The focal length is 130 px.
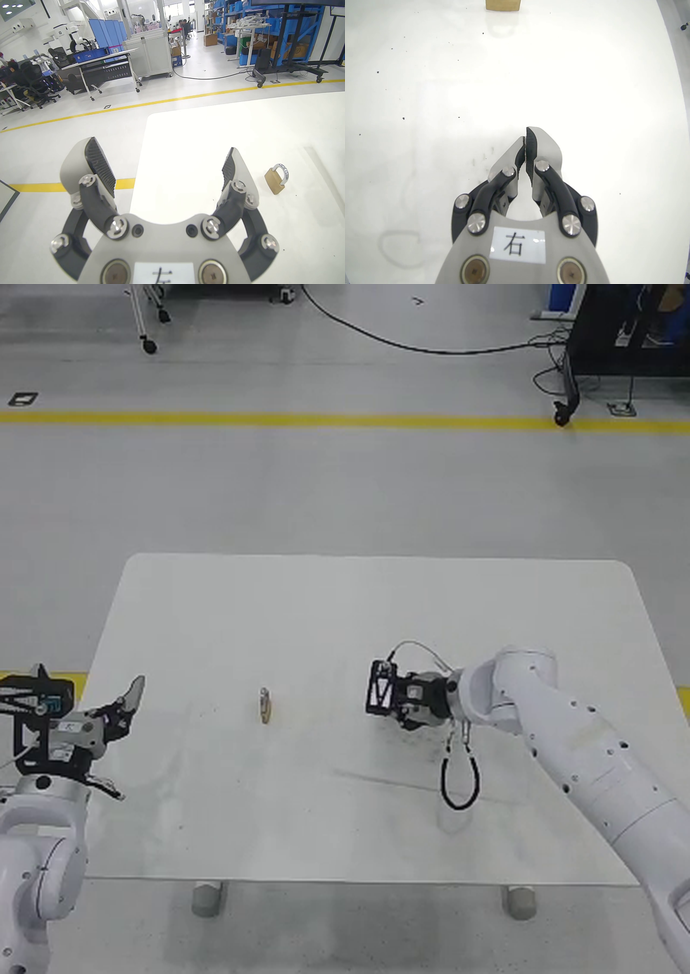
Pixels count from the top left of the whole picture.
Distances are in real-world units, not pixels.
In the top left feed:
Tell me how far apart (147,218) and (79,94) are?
4.022 m

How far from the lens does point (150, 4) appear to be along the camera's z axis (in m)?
2.418

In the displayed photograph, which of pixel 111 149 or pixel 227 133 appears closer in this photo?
pixel 227 133

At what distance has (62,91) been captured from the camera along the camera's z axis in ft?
12.948

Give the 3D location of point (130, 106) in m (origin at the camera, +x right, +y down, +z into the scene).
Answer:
(-0.659, -0.637, 2.250)

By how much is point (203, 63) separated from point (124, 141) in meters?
3.235

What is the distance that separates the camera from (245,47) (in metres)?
2.648

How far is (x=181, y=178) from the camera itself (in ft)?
1.036

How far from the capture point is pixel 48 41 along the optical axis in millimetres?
2948

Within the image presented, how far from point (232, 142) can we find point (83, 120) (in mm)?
2435

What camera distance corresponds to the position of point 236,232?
0.223 meters

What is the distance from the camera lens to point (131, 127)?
1774 millimetres

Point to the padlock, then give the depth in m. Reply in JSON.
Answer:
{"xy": [276, 181], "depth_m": 0.243}

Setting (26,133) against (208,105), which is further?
(26,133)

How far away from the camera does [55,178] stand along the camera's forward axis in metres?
1.324

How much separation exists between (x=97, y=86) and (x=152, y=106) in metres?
2.365

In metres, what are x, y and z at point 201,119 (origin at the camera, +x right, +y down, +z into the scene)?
(0.122, -0.081, 0.458)

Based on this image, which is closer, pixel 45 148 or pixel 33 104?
pixel 45 148
